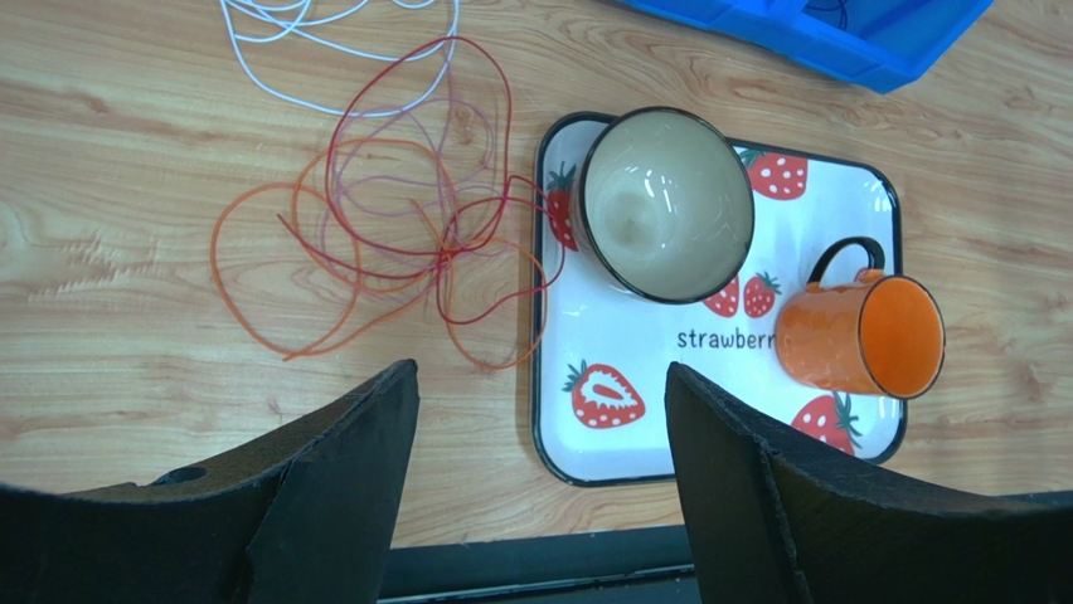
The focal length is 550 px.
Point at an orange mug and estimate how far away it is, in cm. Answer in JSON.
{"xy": [858, 330], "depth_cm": 37.5}
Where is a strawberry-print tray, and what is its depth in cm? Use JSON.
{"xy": [616, 336], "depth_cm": 40.3}
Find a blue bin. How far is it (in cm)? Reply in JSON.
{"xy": [880, 59], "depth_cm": 44.8}
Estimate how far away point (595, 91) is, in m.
0.415
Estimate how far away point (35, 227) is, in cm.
29.1
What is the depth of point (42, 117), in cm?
29.5
